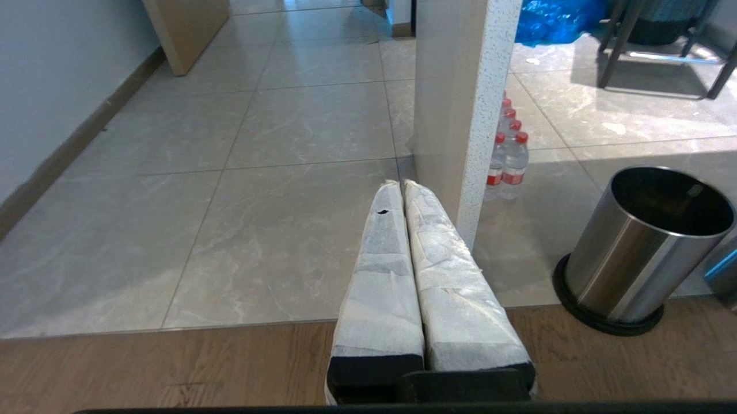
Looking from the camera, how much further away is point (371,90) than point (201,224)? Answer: Roughly 0.62 m.
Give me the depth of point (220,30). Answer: Maybe 2.59 m.
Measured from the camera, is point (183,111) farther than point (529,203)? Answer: yes
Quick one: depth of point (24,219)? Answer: The camera is 1.26 m from point (24,219).
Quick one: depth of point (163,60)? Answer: It's roughly 2.22 m from the lens.
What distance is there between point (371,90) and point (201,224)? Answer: They're about 1.03 m apart.
